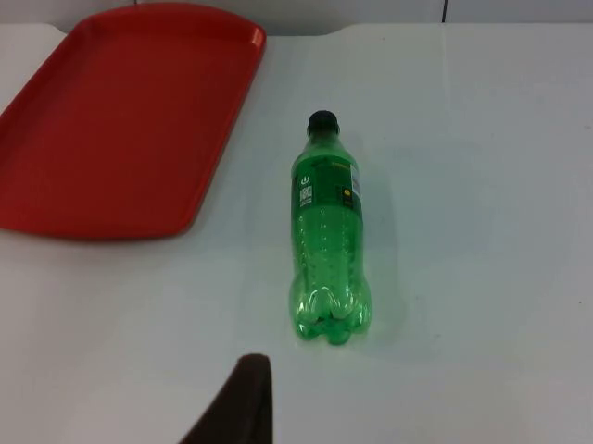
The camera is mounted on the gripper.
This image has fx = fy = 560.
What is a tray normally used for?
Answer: A tray is normally used for carrying or holding items.
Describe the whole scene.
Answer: A green plastic bottle with a black cap lies on a pale, plain surface. A red tray sits at the upper left, and a dark shape, likely part of the gripper, pokes in at the bottom edge.
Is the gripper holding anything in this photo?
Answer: No, the gripper doesn't appear to be holding anything.
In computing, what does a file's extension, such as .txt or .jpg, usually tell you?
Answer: It usually tells you what type of file it is.
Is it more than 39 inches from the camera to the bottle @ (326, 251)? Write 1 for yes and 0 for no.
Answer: 0
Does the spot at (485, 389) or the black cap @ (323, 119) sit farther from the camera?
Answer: That's the black cap @ (323, 119).
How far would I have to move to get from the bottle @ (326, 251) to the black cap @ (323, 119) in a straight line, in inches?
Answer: They're about 6.8 inches apart.
